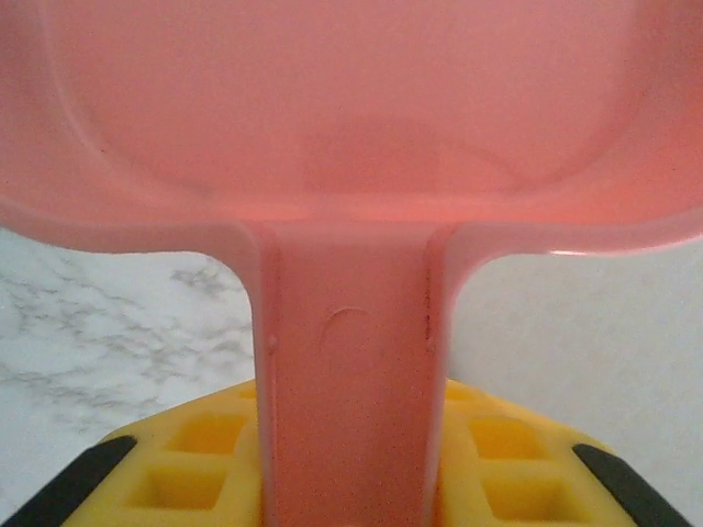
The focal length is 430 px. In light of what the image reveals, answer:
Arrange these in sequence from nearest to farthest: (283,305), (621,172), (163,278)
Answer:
(283,305)
(621,172)
(163,278)

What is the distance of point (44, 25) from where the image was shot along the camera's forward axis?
0.08 m

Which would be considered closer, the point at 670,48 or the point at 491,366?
the point at 670,48

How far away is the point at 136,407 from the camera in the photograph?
39.1 cm

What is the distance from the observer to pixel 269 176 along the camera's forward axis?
0.09 meters

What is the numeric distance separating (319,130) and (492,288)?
2.642ft

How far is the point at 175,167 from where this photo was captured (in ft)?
0.28

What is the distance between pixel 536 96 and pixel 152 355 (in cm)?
42.5

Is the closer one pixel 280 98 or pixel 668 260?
pixel 280 98

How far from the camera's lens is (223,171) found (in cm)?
8.6

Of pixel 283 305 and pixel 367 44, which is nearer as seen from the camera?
pixel 283 305

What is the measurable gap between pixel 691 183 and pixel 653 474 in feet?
2.53

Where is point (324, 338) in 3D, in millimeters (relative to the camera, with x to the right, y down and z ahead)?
(-3, 10, 55)

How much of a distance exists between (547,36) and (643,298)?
73.5 centimetres

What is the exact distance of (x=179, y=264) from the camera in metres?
0.47

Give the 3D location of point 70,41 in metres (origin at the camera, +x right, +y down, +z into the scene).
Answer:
(-0.054, -0.043, 0.082)

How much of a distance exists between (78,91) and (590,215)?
97 millimetres

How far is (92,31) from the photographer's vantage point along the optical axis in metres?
0.08

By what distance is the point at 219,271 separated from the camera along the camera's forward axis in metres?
0.51

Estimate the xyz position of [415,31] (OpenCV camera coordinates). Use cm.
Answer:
(1.3, -4.4, 8.1)

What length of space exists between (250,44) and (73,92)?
0.119ft

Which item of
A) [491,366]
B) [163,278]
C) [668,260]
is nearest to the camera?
[163,278]

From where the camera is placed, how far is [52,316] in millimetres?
363
